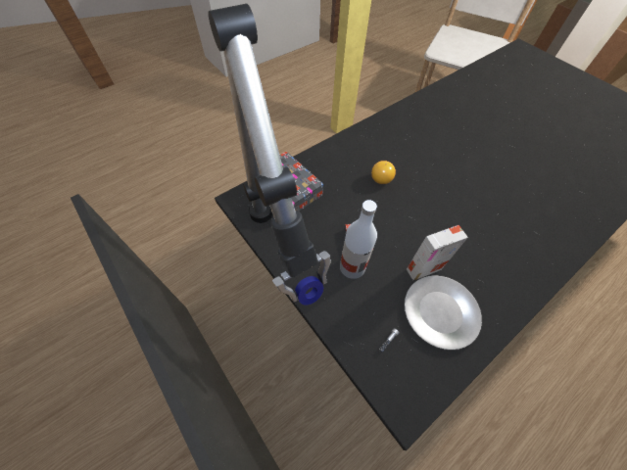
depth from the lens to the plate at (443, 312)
88.2 cm

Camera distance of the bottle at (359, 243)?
77.1 cm

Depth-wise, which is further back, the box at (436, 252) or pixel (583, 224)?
pixel (583, 224)

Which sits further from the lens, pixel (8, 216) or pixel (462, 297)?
pixel (8, 216)

